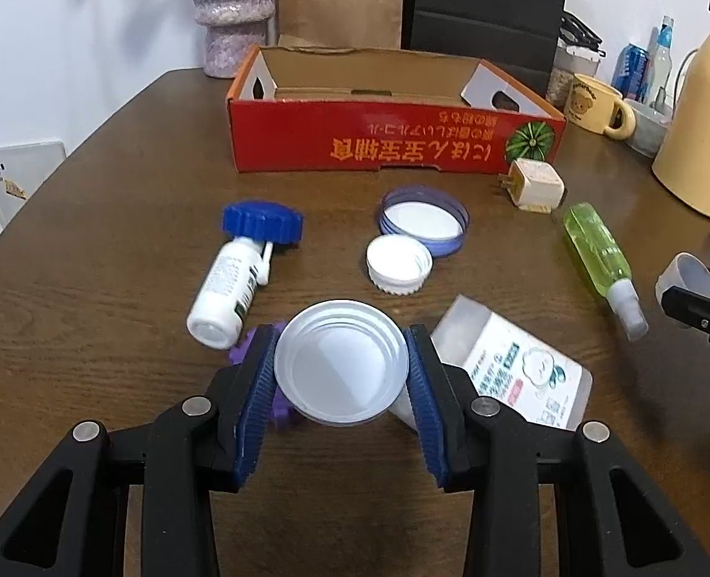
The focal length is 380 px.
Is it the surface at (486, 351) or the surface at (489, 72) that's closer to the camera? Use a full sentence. Depth-wise, of the surface at (486, 351) and the surface at (489, 72), the nearer is the surface at (486, 351).
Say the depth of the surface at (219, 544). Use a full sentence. Along the camera's viewing axis, the surface at (219, 544) is 13.1 cm out.
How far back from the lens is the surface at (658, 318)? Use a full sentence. The estimated depth of the surface at (658, 318) from the camera is 23.6 cm.
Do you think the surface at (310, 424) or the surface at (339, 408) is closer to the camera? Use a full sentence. The nearer to the camera, of the surface at (310, 424) and the surface at (339, 408), is the surface at (339, 408).
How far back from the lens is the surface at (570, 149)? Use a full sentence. The surface at (570, 149) has a depth from the camera of 43.5 cm.
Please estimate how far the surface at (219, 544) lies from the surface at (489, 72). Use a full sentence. The surface at (219, 544) and the surface at (489, 72) sit about 56.8 cm from each other.
